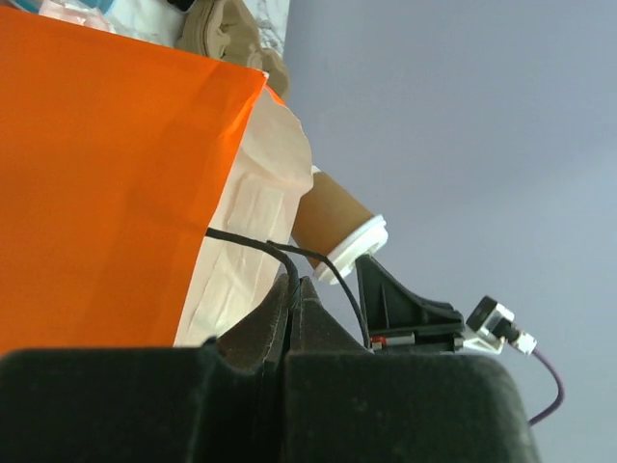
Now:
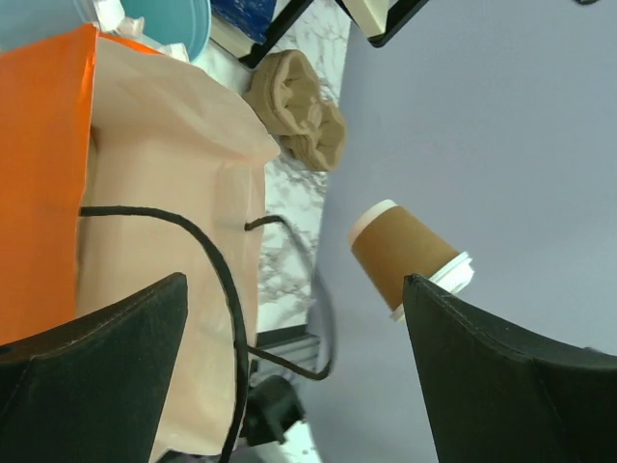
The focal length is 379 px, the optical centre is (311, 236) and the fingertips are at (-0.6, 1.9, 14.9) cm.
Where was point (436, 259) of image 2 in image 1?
[349, 224]
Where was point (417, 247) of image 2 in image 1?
[333, 212]
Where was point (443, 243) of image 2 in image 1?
[360, 207]
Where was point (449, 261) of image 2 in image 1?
[362, 225]
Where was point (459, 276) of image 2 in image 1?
[373, 237]
